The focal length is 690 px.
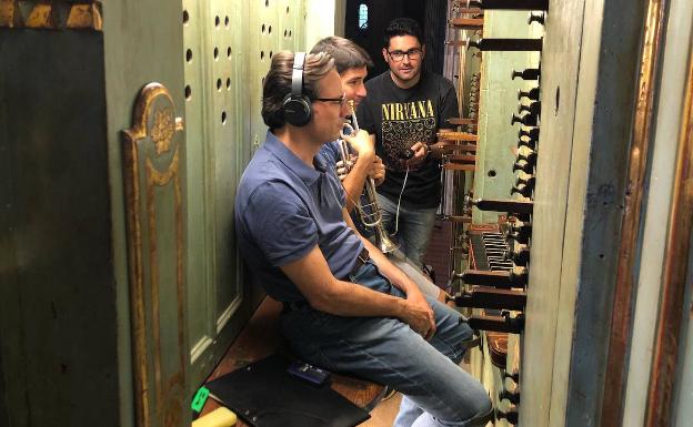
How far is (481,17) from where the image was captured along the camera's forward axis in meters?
3.22

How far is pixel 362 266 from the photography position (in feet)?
8.23

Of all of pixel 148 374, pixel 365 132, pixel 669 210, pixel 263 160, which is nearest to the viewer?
pixel 669 210

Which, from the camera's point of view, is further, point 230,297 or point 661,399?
point 230,297

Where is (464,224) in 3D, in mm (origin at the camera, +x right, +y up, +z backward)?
(591, -56, -3453)

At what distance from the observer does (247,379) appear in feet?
7.38

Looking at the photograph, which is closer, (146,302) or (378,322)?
(146,302)

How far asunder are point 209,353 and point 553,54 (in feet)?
5.54

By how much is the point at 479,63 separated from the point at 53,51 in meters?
3.29

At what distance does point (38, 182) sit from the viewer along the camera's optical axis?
3.09ft

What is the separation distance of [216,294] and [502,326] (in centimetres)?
130

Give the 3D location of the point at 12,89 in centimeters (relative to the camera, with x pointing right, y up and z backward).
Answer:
(-44, 16, -91)

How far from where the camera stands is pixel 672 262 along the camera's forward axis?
0.56 m

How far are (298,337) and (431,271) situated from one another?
2036mm

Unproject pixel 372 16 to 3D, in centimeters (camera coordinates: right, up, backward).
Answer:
(22, 169, -589)

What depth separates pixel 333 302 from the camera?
7.22ft

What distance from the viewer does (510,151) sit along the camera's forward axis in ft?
9.21

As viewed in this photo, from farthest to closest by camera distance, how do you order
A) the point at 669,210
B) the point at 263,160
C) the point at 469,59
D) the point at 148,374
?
the point at 469,59 → the point at 263,160 → the point at 148,374 → the point at 669,210

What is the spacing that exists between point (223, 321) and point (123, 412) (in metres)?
1.47

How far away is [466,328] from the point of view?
2.65 m

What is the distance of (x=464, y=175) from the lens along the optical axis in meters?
4.16

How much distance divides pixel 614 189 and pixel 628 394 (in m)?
0.20

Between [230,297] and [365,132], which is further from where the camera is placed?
[365,132]
